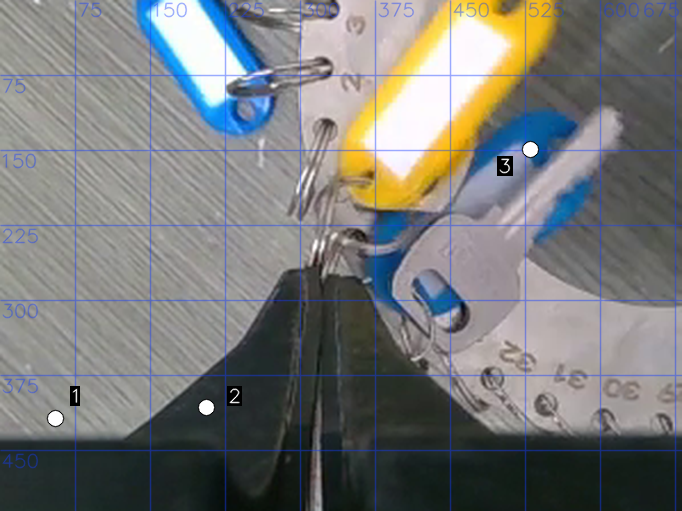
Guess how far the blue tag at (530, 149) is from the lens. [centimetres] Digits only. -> 17.0
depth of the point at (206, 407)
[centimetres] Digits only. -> 9.1
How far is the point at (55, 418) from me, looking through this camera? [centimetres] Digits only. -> 28.1
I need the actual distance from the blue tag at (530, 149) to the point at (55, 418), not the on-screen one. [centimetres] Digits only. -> 18.1
